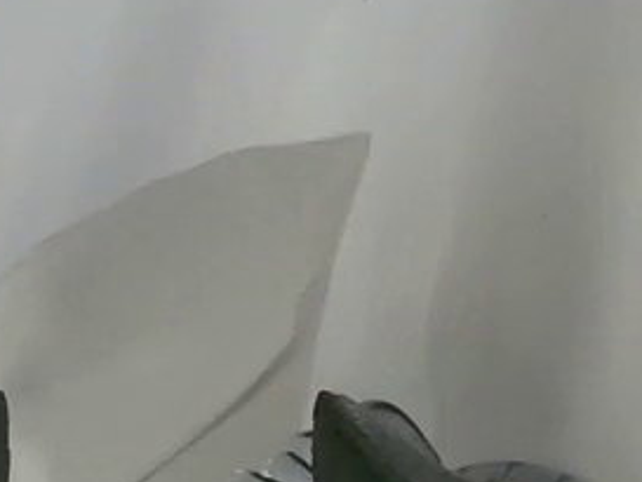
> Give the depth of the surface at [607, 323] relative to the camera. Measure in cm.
36.8cm
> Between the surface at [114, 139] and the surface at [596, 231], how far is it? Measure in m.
0.278m
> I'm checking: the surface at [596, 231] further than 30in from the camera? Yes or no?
no
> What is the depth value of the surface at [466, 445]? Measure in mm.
379mm
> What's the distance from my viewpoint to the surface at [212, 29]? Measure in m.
0.518m
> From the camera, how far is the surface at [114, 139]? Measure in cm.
53.2cm
